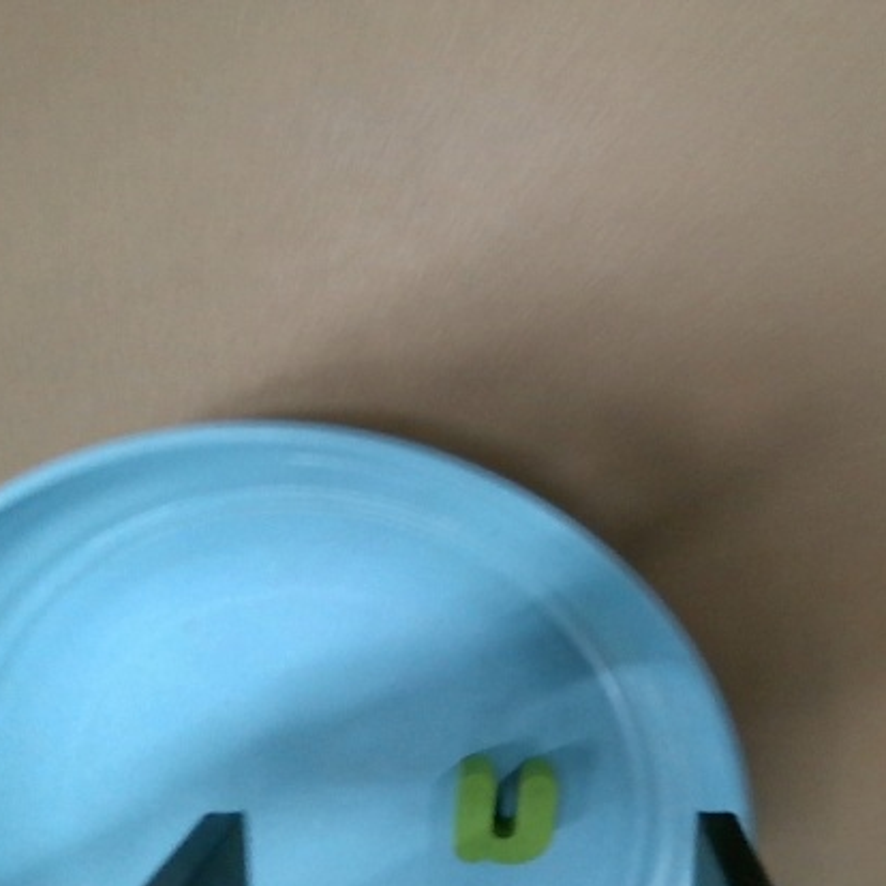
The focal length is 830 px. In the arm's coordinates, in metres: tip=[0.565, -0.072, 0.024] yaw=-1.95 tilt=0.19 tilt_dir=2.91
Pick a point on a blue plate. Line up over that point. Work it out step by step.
Blue plate: pixel (277, 621)
Spot straight below the gripper: (476, 759)
Offset right in the image ≈ -0.044 m
Offset up in the image ≈ 0.034 m
Image right, in the arm's axes = (cos(yaw), sin(yaw)) = (cos(-1.95), sin(-1.95)) = (-0.370, -0.929)
Image up, in the arm's axes = (-sin(yaw), cos(yaw)) = (0.929, -0.370)
Move = offset right × image right + offset up × image up = -0.044 × (-0.370, -0.929) + 0.034 × (0.929, -0.370) = (0.048, 0.028) m
New position = tip + move = (0.565, -0.072) + (0.048, 0.028) = (0.613, -0.044) m
Length of the move = √(0.048² + 0.028²) = 0.056 m
Lined up to begin with (within 0.02 m)? 0.056 ≥ 0.02, so no
